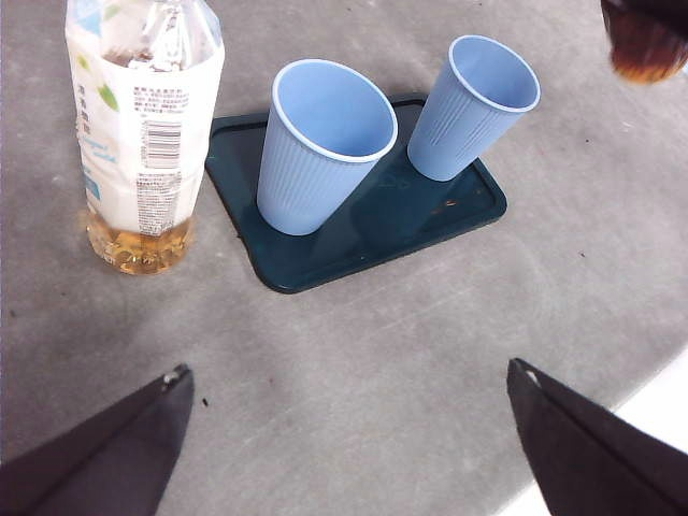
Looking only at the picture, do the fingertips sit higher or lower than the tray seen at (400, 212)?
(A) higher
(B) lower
B
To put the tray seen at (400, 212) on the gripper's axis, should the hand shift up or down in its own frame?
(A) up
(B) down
B
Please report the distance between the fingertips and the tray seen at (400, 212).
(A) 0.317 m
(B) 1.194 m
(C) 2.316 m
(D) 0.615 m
A
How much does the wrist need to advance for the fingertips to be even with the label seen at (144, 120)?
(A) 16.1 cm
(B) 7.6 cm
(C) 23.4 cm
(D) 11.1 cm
D
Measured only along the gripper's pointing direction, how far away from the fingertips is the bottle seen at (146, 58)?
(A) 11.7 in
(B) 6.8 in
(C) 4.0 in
C
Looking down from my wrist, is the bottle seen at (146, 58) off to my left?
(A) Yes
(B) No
A
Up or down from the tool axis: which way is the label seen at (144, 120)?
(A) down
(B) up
B
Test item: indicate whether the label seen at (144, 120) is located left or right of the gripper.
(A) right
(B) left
B
